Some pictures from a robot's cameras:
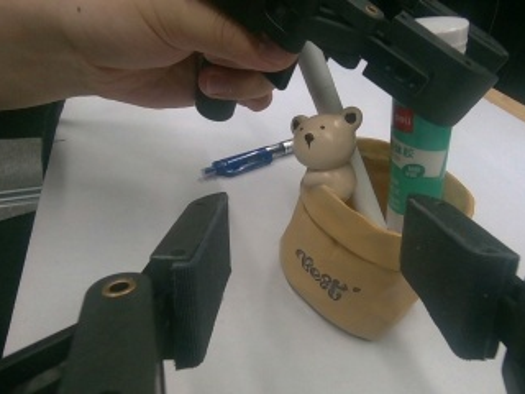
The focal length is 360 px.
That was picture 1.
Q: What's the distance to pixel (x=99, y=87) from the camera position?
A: 205 mm
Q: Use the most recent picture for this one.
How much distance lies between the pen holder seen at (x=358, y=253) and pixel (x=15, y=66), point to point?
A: 207 mm
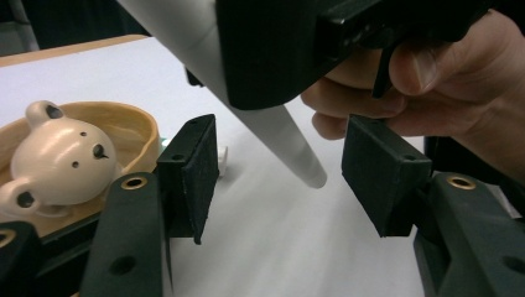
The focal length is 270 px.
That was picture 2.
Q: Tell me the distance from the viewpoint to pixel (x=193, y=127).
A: 94 mm
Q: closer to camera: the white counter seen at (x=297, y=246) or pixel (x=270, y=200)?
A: the white counter seen at (x=297, y=246)
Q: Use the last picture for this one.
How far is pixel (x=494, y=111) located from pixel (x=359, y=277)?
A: 125 mm
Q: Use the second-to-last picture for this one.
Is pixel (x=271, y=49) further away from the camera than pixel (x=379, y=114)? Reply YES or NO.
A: NO
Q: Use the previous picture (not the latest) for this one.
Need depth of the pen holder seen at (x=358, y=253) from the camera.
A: 150 mm
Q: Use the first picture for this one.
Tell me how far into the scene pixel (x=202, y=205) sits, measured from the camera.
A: 93 mm
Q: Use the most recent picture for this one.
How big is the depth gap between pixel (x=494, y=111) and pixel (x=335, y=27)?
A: 97 mm
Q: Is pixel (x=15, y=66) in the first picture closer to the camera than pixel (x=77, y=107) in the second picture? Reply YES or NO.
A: NO
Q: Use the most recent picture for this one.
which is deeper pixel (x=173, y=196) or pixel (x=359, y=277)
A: pixel (x=359, y=277)
